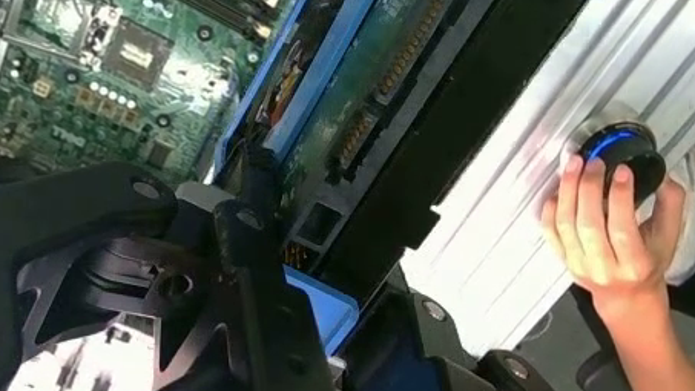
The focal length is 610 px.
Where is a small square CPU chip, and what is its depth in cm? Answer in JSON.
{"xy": [138, 52], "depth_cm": 44.5}
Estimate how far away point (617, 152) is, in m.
0.468
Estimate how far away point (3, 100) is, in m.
0.460
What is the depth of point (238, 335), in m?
0.085
